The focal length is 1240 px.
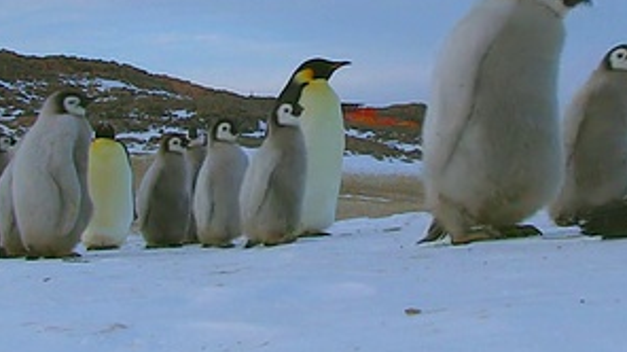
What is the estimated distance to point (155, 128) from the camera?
23.7 m

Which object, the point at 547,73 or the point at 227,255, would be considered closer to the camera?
the point at 547,73

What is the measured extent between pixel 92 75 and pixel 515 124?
103 feet

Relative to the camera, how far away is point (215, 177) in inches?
349

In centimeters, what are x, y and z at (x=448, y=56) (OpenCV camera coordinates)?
(56, -50, 516)

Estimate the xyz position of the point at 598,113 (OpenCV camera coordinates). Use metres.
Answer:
(1.45, -0.32, 6.28)

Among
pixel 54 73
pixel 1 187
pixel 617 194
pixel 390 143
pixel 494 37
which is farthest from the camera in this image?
pixel 54 73

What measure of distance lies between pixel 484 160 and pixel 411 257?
0.94 metres

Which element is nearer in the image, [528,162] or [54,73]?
[528,162]

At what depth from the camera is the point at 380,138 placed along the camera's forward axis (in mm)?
27374

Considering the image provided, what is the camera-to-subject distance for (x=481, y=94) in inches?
197

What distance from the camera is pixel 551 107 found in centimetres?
511

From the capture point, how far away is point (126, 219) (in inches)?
392

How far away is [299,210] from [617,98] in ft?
7.75

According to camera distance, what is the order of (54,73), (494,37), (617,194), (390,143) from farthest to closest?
(54,73), (390,143), (617,194), (494,37)

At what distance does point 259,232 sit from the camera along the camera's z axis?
7883 millimetres

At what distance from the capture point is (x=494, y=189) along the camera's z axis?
16.6 ft

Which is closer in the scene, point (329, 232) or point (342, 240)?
point (342, 240)

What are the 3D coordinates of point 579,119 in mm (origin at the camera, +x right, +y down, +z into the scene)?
(1362, -287, 6308)

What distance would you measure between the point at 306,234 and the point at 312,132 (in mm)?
968

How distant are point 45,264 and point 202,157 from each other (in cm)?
453

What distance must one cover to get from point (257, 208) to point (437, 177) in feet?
9.35

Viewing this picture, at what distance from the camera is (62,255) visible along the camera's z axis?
312 inches
